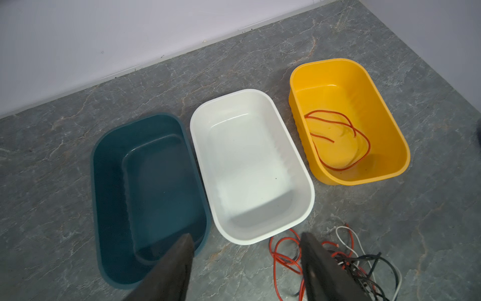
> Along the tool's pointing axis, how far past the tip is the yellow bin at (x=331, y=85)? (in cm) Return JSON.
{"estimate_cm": 36.3}
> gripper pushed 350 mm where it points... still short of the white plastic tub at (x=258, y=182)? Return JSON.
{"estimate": false}
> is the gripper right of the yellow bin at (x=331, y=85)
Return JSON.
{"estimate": false}
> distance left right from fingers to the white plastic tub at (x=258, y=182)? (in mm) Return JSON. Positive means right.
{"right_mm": 32}
